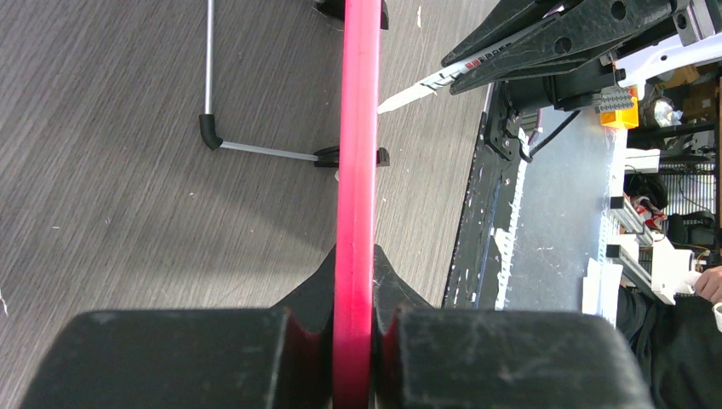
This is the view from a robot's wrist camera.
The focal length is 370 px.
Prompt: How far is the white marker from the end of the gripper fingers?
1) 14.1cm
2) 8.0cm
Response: 1

